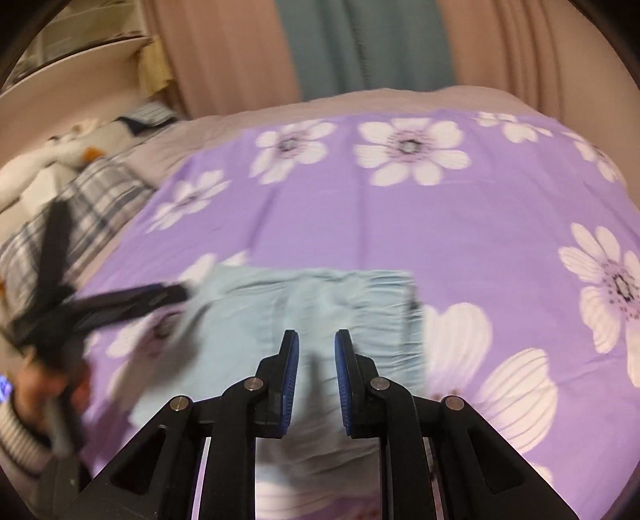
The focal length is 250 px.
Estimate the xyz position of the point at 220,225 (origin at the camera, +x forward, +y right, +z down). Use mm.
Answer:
(405, -174, -87)

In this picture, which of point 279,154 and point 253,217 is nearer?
point 253,217

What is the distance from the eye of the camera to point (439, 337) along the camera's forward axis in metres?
0.171

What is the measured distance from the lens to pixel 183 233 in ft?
1.432

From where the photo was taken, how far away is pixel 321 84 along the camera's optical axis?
37.15 inches

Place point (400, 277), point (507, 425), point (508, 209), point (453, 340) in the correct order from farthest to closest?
point (508, 209), point (400, 277), point (453, 340), point (507, 425)

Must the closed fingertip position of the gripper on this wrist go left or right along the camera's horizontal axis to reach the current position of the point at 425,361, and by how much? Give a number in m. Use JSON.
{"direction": "right", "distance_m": 0.074}

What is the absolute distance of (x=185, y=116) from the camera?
1.137m

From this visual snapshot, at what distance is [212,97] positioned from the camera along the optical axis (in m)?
1.050

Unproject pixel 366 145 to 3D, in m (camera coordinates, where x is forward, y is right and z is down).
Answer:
(0.415, 0.088, -0.245)

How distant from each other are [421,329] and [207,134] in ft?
3.728

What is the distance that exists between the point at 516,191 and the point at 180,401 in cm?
43.3

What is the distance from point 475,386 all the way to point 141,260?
558 millimetres

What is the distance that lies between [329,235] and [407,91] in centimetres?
93.8

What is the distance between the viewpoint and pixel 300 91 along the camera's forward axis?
3.267ft

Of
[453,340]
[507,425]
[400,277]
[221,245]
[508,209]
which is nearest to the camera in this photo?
[507,425]

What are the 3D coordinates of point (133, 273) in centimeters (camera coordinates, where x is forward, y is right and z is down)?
(38.5, -36.6, -0.4)

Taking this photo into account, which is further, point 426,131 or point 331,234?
point 426,131

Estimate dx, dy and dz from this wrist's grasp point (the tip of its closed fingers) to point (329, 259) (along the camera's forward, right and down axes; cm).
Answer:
(13.4, 0.9, -5.3)

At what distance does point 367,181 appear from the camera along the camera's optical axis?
0.376 m

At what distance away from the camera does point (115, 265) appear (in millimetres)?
445

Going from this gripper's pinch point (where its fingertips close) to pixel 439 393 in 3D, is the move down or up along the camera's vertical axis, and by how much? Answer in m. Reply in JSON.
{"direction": "down", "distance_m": 0.044}

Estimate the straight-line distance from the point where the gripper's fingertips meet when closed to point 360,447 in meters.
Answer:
0.072

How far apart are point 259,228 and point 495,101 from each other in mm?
921

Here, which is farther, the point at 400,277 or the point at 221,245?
the point at 221,245

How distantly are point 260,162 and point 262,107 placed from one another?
87.9cm

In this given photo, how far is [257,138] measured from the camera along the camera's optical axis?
545 millimetres
